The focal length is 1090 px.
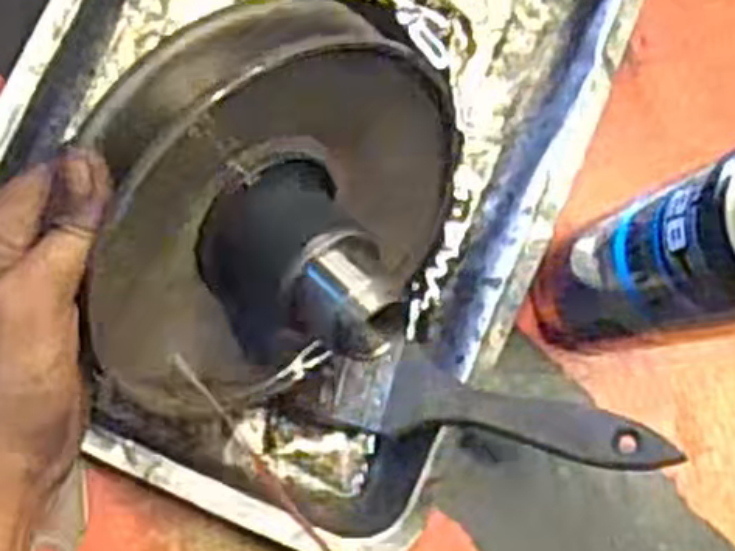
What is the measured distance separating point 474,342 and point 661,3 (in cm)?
21.0

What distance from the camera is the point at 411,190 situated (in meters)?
0.423

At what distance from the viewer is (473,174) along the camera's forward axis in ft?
1.796

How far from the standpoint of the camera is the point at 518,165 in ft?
1.786

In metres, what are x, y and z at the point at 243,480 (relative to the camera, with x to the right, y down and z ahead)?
(-0.058, 0.094, 0.509)

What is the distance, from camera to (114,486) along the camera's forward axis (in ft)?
1.664

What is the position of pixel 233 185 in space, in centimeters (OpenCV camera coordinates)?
(-4.8, -3.2, 38.6)

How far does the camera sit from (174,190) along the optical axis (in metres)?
0.377

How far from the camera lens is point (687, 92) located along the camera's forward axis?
0.580 m

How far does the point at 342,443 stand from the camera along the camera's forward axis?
1.735 ft

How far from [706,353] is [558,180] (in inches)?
4.55

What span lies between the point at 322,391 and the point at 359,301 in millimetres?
149

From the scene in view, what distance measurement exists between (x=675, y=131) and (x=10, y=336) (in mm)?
370

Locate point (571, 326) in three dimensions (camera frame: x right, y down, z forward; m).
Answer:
(0.097, 0.024, 0.552)

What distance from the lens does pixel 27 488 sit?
1.160 ft

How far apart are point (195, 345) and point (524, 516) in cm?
21.5

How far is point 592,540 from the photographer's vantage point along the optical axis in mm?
554
